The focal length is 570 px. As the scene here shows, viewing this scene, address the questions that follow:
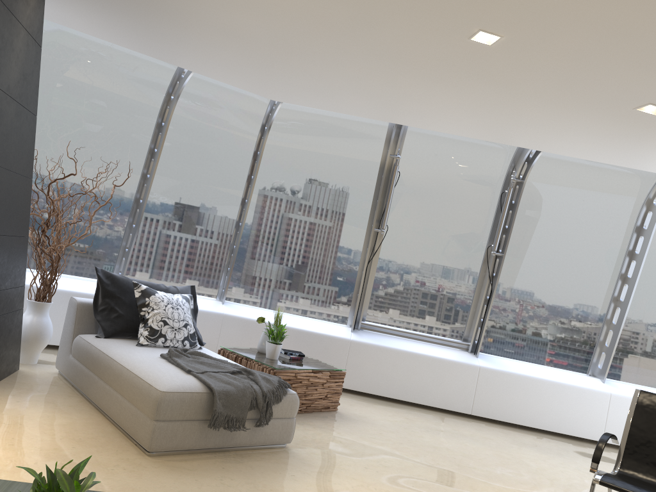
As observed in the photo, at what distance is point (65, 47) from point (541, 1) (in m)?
4.54

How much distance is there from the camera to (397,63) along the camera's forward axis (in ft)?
13.3

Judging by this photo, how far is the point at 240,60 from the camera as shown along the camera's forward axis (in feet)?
15.2

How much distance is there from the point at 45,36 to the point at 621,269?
6.74m

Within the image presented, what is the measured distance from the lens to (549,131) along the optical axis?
484cm

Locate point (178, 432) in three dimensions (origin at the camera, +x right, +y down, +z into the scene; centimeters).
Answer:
(-96, 119, 364)

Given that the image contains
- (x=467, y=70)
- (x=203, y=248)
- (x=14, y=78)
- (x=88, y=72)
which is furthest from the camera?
(x=203, y=248)

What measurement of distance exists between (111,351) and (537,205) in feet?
16.2

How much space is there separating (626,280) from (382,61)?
4.47m

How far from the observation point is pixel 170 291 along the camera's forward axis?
5.27 metres

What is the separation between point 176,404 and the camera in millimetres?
3615

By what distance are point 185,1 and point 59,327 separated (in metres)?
3.77

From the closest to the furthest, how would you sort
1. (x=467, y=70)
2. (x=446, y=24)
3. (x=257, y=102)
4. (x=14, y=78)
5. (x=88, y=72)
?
(x=446, y=24), (x=14, y=78), (x=467, y=70), (x=88, y=72), (x=257, y=102)

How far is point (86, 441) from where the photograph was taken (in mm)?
3602

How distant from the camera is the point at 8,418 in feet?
12.2

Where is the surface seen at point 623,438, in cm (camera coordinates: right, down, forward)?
(210, 137, 404)

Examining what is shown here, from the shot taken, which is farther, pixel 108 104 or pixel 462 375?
pixel 462 375

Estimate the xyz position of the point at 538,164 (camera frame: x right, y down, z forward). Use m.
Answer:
(2.40, -0.92, 6.48)

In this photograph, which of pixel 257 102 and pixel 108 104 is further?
pixel 257 102

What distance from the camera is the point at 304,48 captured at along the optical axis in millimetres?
4104

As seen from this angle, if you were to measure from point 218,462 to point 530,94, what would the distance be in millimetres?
3344

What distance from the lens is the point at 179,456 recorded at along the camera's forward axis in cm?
366

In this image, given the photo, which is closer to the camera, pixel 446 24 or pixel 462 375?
pixel 446 24
